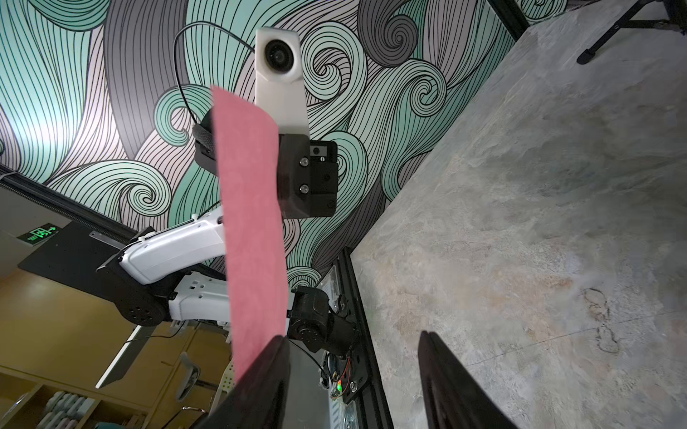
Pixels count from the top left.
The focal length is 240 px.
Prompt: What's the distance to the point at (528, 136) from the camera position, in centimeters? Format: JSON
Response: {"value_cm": 40.1}

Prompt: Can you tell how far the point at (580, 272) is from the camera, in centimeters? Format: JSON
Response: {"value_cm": 25.0}

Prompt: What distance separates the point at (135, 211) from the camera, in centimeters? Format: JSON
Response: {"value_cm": 65.8}

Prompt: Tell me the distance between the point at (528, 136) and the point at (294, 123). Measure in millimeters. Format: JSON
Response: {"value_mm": 396}

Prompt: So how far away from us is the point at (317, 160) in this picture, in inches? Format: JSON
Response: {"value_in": 9.2}

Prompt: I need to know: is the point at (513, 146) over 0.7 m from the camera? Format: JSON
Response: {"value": false}

